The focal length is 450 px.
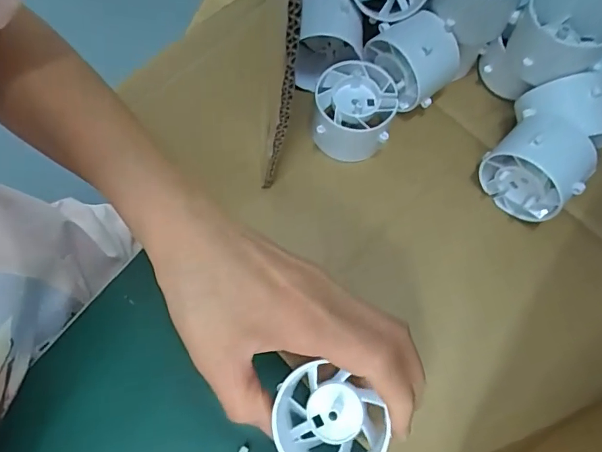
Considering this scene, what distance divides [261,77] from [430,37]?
0.349 ft

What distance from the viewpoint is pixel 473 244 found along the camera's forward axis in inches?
10.67

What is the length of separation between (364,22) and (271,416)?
0.229 metres

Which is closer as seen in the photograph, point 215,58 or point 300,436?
point 300,436

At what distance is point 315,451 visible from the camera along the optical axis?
0.706 feet

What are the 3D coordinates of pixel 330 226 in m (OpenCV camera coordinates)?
(0.018, 0.000, 0.271)

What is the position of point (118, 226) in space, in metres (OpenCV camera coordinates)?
(-0.181, 0.001, 0.444)

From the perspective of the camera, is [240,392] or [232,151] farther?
[232,151]

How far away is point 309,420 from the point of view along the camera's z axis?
213 millimetres

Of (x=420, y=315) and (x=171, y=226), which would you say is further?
(x=420, y=315)

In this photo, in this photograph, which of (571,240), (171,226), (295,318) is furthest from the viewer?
(571,240)

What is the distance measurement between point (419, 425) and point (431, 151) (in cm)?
16.1

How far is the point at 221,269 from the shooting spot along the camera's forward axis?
19.1 cm

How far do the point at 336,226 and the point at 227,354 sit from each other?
0.109 metres

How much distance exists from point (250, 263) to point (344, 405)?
3.27 inches

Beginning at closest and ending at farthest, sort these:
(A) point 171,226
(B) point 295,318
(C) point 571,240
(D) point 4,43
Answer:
(B) point 295,318, (A) point 171,226, (D) point 4,43, (C) point 571,240

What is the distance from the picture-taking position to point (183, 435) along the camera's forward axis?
24.7 cm

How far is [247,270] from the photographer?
19.0 cm

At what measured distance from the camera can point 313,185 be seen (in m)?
0.281

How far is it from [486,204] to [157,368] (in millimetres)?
219

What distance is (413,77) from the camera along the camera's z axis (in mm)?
262

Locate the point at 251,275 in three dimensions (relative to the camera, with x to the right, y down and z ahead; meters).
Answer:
(-0.021, 0.021, 0.188)

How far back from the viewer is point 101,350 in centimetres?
26.0
